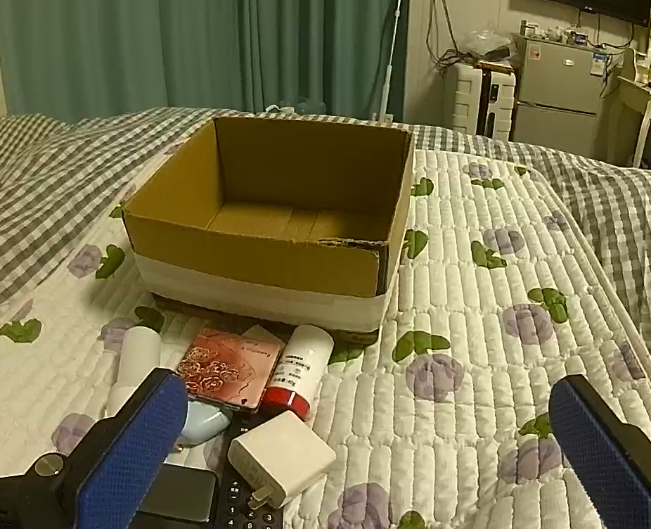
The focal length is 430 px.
the spot at pixel (215, 415) range from camera = 30 cm
distance from camera to the spot at pixel (434, 46) = 199 cm
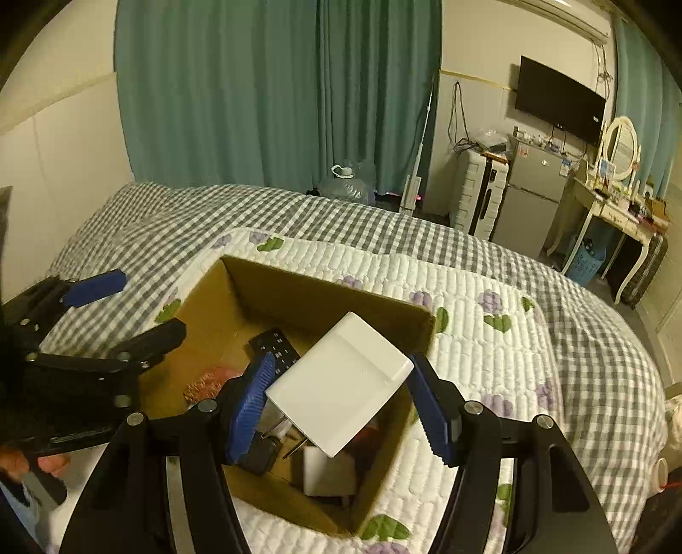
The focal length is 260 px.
the spot at pixel (526, 221) range from camera = 138 cm
distance from camera to the spot at pixel (243, 272) = 26 cm
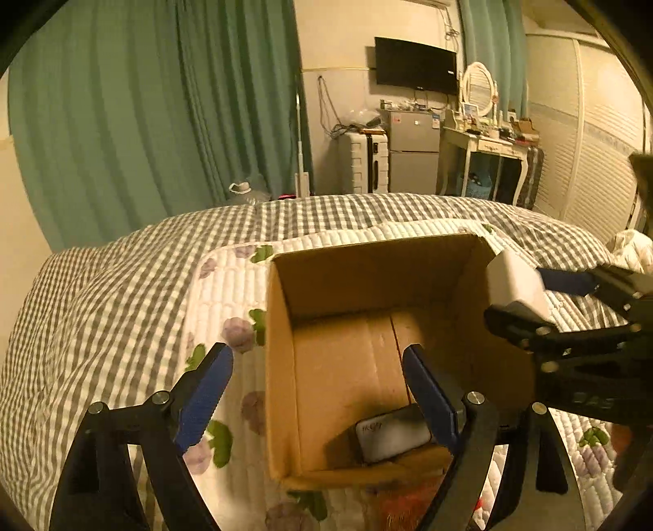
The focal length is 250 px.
the spot at pixel (454, 323) range from camera = 28 cm
distance from camera to the spot at pixel (491, 392) = 20 cm
